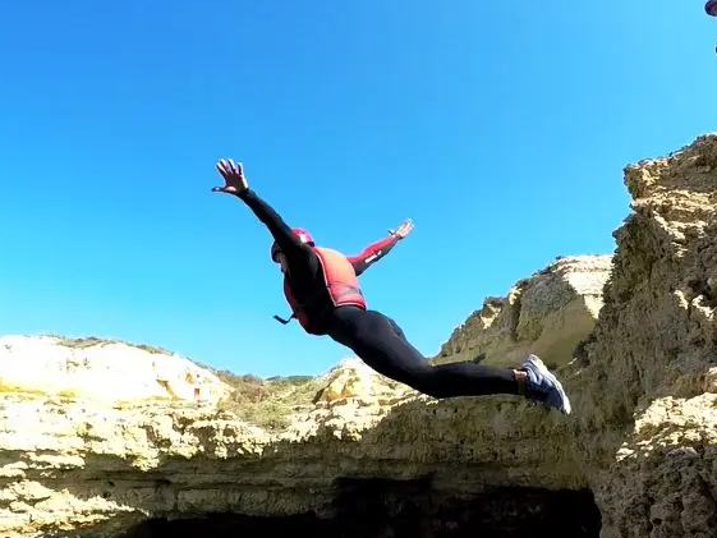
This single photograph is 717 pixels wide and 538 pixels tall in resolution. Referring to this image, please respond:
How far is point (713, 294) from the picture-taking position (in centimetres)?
504

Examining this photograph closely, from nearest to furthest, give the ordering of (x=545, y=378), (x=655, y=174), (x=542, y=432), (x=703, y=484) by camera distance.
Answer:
(x=703, y=484), (x=545, y=378), (x=655, y=174), (x=542, y=432)

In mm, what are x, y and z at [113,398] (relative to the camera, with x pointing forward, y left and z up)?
(16539, 6153, -3252)

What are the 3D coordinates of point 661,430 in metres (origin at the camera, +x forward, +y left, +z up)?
(3.96, -1.83, -0.97)

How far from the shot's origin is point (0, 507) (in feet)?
40.5

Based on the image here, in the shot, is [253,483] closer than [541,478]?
No

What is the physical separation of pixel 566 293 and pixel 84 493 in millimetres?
9757

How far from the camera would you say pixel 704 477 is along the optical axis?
3630mm

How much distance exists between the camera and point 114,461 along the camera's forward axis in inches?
497

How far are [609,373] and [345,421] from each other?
5493 mm

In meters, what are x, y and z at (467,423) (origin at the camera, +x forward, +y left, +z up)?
(9.85, -1.63, -2.32)

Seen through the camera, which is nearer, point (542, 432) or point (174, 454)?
point (542, 432)

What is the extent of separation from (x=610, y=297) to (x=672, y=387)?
7.47 ft

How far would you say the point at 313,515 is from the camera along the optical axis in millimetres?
13003

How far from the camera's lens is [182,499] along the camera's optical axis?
42.0 ft

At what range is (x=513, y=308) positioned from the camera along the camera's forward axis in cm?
1177

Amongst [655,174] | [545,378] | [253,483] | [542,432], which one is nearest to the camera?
[545,378]

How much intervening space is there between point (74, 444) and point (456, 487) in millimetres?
7247

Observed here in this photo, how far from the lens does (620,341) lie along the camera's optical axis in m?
6.51

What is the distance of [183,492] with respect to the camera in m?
12.8

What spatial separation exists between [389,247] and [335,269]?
0.94m

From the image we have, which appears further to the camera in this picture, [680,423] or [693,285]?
[693,285]

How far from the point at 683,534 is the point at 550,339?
21.7 ft
